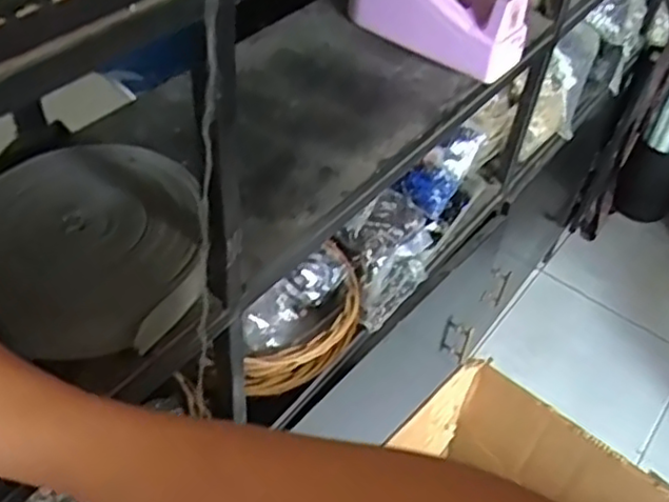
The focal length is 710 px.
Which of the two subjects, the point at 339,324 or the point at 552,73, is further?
the point at 552,73

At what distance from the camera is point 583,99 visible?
1162mm

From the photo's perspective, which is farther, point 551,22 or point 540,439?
point 551,22

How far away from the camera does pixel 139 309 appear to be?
46.9 cm

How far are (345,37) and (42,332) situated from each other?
48.1cm

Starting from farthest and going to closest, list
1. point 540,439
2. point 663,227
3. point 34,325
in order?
point 663,227 > point 540,439 > point 34,325

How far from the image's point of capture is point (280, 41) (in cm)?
76.5

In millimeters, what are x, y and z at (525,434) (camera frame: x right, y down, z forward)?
(176, 169, 662)

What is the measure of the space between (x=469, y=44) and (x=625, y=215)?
4.803ft

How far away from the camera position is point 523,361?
174.5cm

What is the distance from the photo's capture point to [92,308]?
46.8 centimetres

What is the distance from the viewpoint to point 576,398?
5.643ft

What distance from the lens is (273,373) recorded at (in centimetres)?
66.0

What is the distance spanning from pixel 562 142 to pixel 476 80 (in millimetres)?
465

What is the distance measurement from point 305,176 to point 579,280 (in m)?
1.436

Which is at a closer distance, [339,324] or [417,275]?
[339,324]

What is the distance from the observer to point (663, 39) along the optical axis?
4.638 feet

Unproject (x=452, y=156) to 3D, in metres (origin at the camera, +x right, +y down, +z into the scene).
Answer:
(0.150, -0.121, 0.900)

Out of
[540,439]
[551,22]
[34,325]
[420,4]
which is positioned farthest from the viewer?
[551,22]

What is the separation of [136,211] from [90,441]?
0.903 feet

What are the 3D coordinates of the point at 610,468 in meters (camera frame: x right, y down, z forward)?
(0.232, 0.183, 0.603)

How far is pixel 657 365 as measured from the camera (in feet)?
5.589

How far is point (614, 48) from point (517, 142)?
0.302m
